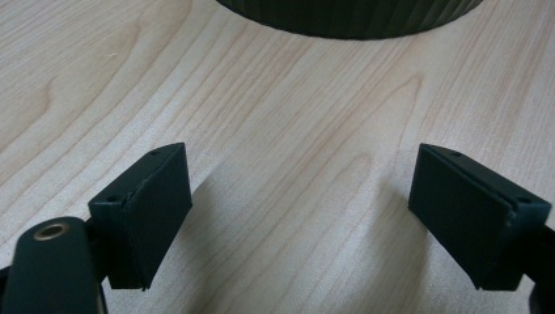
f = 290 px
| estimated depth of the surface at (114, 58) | 13.4 cm. |
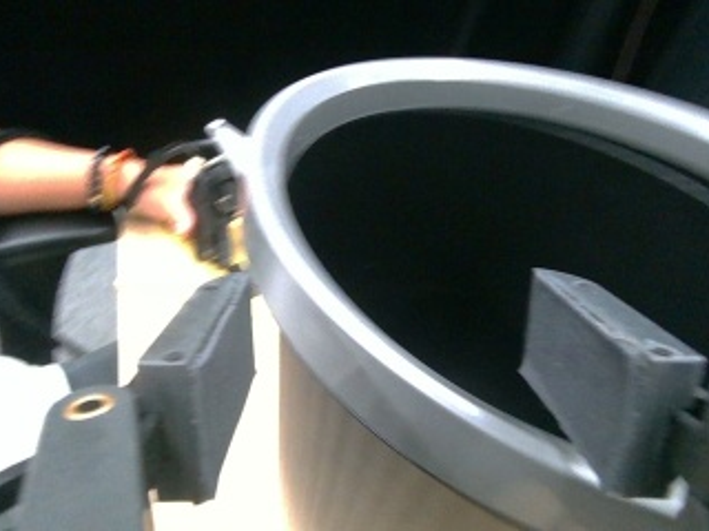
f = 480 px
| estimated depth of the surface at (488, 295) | 31.9 cm. |
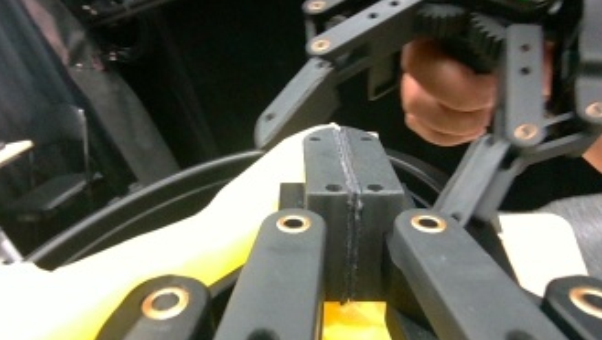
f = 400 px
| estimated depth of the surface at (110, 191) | 200.7 cm. |
